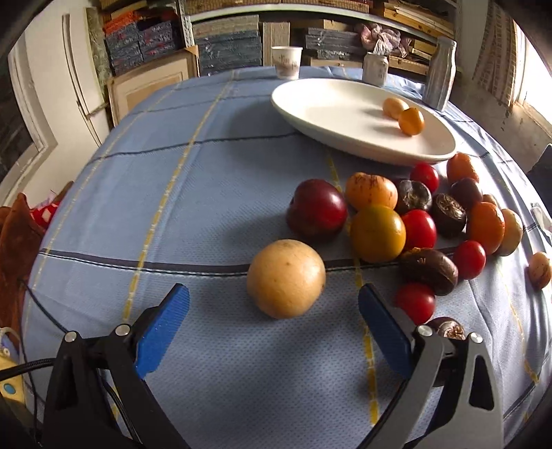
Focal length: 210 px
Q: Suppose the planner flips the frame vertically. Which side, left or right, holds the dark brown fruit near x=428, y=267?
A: right
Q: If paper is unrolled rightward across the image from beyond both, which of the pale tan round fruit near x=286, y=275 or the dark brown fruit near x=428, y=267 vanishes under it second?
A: the dark brown fruit
